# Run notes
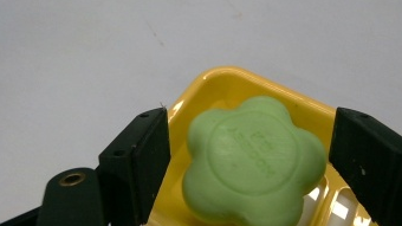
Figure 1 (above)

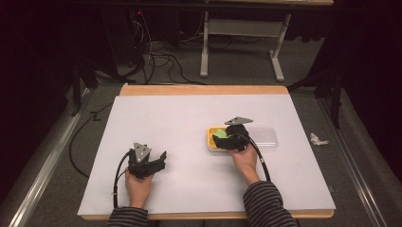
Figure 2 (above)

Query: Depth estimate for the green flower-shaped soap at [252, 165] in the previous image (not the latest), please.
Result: Relative to the camera, the green flower-shaped soap at [252, 165] in the previous image (not the latest) sits at a depth of 0.104 m.
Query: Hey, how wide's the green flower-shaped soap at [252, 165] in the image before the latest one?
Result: Measured across, the green flower-shaped soap at [252, 165] in the image before the latest one comes to 0.057 m.
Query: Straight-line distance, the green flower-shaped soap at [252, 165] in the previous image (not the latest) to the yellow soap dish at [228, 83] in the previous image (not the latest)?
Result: Measured in 3D, the distance from the green flower-shaped soap at [252, 165] in the previous image (not the latest) to the yellow soap dish at [228, 83] in the previous image (not the latest) is 0.059 m.
